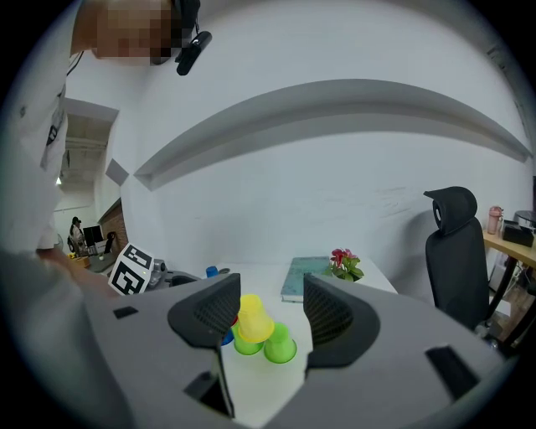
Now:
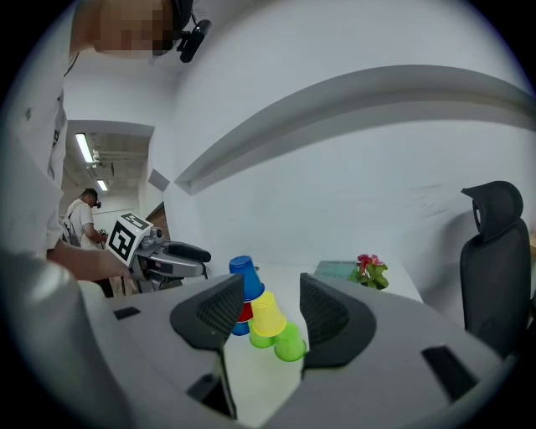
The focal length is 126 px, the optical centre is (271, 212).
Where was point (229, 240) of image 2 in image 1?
[194, 241]
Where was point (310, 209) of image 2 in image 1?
[282, 207]
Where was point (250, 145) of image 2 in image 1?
[223, 138]
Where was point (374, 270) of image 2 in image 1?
[349, 263]
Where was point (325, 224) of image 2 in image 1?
[297, 222]
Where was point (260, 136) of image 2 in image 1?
[234, 130]
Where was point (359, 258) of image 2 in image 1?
[334, 253]
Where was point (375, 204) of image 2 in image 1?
[344, 203]
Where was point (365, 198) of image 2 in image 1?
[335, 198]
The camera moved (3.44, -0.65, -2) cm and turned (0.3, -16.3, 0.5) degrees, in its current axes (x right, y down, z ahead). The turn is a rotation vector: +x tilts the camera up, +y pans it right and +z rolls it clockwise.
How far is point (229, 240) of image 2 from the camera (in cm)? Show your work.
Match in image 1: (194, 241)
Lens distortion: too large to triangulate
Depth by eye ~ 89.6 cm
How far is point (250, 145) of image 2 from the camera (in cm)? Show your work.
Match in image 1: (223, 138)
Lens distortion: too large to triangulate
Depth by eye ~ 67.7 cm
